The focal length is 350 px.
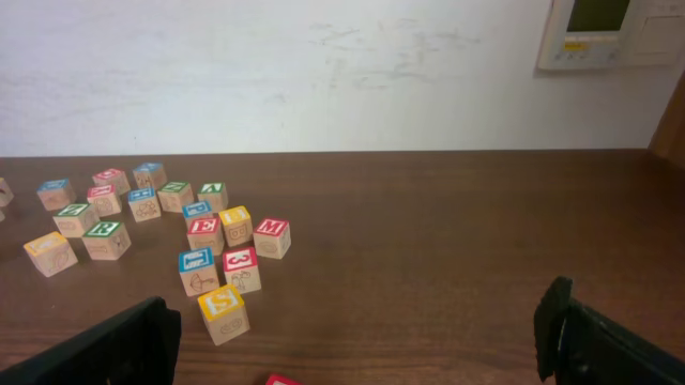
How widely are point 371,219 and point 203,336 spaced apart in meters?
0.234

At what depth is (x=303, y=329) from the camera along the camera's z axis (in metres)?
0.296

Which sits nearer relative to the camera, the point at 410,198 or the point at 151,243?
the point at 151,243

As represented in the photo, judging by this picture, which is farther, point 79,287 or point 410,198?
point 410,198

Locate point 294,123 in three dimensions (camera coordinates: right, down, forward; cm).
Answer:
(-7.8, -11.9, 60.9)

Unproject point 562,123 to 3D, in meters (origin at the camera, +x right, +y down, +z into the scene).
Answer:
(0.397, -0.121, 0.614)

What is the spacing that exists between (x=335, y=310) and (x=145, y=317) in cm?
25.0

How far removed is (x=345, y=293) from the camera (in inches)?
13.06

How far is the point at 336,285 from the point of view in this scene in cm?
34.2

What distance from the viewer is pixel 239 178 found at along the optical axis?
0.547 m

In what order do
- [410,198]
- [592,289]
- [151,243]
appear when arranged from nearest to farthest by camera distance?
[592,289] → [151,243] → [410,198]

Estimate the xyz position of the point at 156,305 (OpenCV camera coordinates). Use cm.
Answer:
(-4.5, 2.8, 8.5)

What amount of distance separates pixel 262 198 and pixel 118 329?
42.6cm

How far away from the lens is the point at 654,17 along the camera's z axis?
528 mm

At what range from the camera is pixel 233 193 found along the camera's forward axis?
50.6 cm

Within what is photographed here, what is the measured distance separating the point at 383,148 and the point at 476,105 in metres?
0.175

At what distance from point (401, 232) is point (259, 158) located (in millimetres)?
312

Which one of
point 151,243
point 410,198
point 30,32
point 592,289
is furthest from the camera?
point 30,32

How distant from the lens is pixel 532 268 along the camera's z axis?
0.360m

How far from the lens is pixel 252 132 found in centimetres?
61.6

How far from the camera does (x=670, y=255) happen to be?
37.6 centimetres

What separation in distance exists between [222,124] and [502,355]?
53.6cm

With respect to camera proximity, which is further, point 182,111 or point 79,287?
point 182,111
